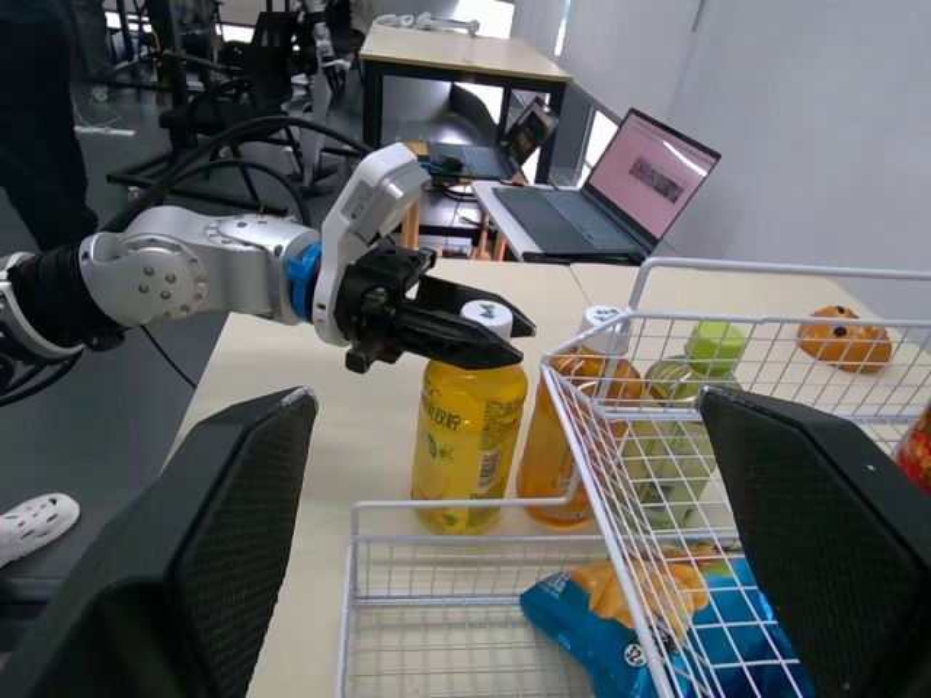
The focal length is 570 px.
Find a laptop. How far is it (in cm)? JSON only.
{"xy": [650, 170], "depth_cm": 111.5}
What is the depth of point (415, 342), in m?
0.31
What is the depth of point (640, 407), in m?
0.27
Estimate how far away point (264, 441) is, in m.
0.08
